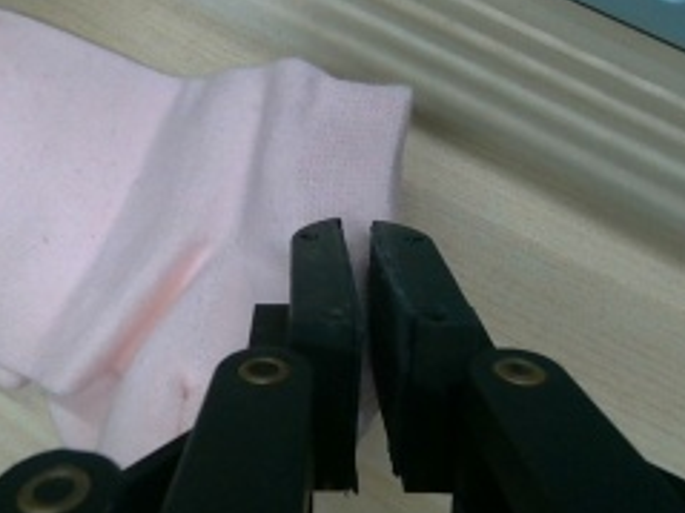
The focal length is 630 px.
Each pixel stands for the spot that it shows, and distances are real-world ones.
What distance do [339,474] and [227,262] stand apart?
0.213ft

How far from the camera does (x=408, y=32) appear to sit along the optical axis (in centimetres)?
15.4

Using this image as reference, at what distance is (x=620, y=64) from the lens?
151 millimetres

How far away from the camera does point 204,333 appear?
12.8 centimetres

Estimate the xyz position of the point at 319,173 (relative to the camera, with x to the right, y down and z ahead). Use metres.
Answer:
(-0.005, -0.018, 0.130)

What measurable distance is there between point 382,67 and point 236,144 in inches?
1.71

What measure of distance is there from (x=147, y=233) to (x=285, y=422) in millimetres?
88

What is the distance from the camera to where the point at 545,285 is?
148 mm

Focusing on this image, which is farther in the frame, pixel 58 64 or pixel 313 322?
pixel 58 64

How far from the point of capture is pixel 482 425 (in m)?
0.068

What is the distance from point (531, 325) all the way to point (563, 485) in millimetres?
95

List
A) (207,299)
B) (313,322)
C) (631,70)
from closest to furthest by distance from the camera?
(313,322) → (207,299) → (631,70)

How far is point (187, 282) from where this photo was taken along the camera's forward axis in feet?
0.443

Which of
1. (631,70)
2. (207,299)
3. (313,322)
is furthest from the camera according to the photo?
(631,70)

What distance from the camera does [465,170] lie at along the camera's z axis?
5.94 inches

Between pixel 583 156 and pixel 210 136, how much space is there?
0.287 feet

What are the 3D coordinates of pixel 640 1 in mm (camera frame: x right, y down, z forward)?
(65, -56, 139)

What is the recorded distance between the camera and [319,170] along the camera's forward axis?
0.429 feet

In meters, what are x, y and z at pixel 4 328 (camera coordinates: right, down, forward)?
(-0.080, 0.017, 0.142)

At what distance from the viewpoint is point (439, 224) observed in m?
0.150

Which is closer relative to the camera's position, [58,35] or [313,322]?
[313,322]
